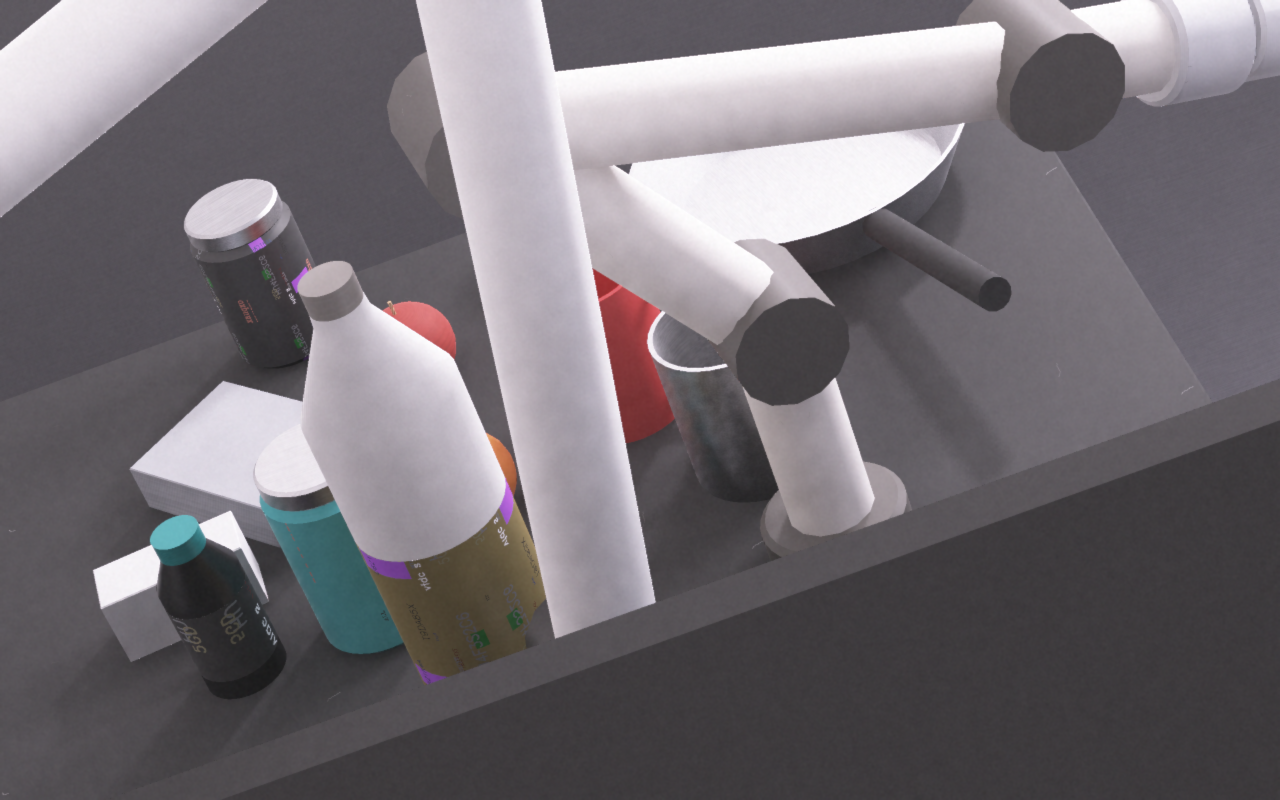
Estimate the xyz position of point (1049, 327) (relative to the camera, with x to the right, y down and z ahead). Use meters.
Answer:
(0.255, -0.045, 1.682)

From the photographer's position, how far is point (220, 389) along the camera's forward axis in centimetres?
184.6

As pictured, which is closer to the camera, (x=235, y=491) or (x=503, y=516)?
(x=503, y=516)

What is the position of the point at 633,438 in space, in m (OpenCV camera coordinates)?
(-0.004, 0.024, 1.718)

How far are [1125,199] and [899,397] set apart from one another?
5.659 ft

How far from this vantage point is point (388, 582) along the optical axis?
4.767 ft

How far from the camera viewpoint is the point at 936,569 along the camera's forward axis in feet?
2.915

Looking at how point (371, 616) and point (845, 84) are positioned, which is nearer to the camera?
point (845, 84)

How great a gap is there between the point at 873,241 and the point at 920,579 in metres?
0.919

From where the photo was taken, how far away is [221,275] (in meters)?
1.858

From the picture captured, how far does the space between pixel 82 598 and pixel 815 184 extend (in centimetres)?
57.2

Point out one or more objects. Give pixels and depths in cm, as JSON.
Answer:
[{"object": "jar", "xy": [254, 270], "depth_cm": 185.4}]

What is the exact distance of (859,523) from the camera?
153.6cm

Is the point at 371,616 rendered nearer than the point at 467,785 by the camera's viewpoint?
No

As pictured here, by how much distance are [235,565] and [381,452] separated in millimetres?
253

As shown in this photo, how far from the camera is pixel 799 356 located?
1.450 metres

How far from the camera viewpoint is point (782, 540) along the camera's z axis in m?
1.544

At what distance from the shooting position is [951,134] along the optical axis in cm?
184.3
